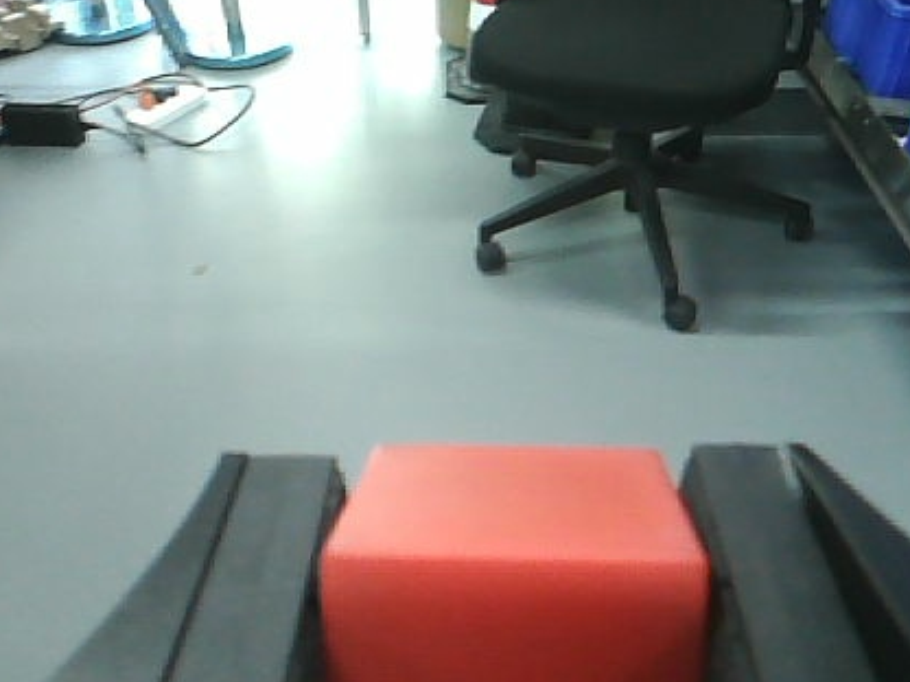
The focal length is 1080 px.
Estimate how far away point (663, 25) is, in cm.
179.7
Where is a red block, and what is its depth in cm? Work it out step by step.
Position in the image: (517, 591)
Opposite edges: (324, 616), (705, 616)
Span in the image = 705 − 324 = 381 px
True span ≈ 3.1 cm
Depth = focal length × true span ÷ span in the image = 1080 × 3.1 ÷ 381 = 8.8 cm
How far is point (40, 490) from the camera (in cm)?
152.4
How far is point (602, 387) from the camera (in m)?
1.688
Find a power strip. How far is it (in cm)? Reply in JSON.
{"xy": [191, 97], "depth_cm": 259.9}
